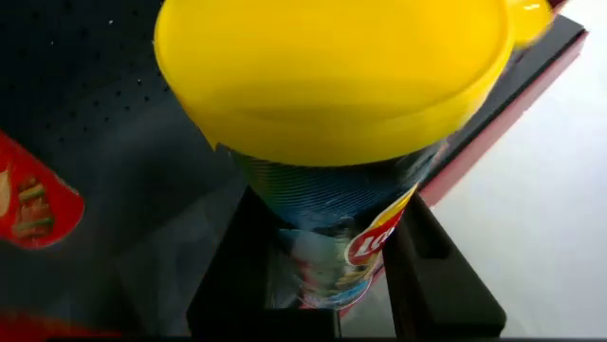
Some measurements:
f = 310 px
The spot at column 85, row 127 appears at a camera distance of 345mm.
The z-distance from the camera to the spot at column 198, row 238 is 291mm.
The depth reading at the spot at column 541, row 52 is 472mm.
